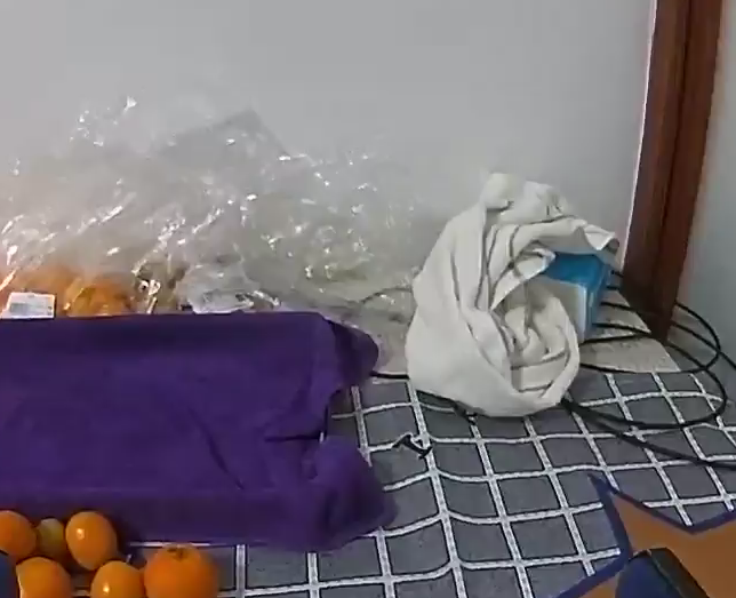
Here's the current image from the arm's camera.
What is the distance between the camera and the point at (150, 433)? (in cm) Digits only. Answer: 49
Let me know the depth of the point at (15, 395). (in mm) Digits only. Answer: 519
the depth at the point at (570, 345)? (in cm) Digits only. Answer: 54
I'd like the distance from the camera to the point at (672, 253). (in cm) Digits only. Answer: 74
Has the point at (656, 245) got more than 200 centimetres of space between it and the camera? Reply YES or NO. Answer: NO.
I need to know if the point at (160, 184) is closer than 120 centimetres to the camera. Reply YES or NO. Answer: YES.
